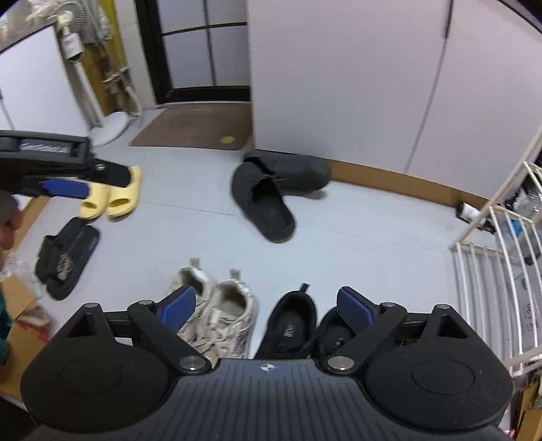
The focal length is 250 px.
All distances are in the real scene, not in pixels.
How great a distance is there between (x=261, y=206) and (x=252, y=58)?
410mm

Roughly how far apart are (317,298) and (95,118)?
1.47 metres

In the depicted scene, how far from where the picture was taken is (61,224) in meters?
0.73

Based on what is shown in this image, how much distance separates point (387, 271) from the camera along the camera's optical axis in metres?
0.61

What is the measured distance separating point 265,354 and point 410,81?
704 millimetres

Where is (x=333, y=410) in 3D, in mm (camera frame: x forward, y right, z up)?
(41, 13, -37)

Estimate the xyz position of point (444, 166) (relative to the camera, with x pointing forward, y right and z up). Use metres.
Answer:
(0.634, 0.549, 0.196)

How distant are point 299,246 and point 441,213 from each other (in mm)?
539

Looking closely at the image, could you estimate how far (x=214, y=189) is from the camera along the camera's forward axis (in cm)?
80.5

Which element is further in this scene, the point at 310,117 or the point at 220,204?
the point at 220,204

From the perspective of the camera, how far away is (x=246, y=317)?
46.0 centimetres

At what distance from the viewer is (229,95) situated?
3.783ft

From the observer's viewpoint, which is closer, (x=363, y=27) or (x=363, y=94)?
(x=363, y=27)

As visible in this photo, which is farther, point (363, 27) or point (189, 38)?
point (189, 38)

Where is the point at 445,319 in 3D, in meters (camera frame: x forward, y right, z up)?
(0.073, 0.066, -0.034)

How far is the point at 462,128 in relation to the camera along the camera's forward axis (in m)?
0.52

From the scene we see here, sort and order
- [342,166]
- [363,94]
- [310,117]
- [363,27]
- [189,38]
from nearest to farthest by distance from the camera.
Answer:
[363,27]
[363,94]
[310,117]
[342,166]
[189,38]

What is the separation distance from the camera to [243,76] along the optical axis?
107.4 cm

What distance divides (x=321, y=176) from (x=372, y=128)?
20.5cm

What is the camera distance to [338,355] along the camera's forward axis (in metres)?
0.06

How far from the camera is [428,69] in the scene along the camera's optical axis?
1.425ft

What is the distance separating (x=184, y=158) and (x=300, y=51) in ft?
2.00

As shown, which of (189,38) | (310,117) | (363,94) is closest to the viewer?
(363,94)
